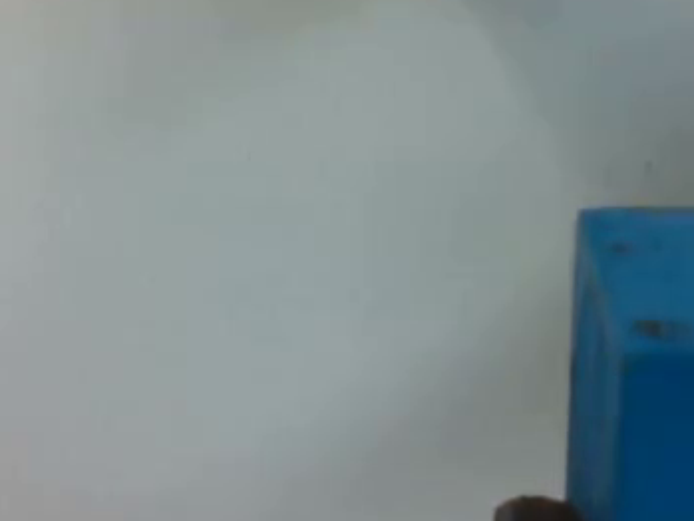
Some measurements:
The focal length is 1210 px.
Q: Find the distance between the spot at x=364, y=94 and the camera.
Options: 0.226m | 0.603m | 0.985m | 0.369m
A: 0.369m
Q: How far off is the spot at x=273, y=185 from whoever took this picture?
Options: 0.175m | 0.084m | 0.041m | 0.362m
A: 0.362m
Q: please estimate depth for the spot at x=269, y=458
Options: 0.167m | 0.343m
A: 0.343m
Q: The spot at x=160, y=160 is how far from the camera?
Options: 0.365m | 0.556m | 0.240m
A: 0.365m
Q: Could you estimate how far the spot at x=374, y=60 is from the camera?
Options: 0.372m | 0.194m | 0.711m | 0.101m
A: 0.372m
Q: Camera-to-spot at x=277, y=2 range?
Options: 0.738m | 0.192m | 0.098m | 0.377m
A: 0.377m
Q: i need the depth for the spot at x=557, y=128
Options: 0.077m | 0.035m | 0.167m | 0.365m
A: 0.365m
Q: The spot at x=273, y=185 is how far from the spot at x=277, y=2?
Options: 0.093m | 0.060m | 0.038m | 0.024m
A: 0.060m
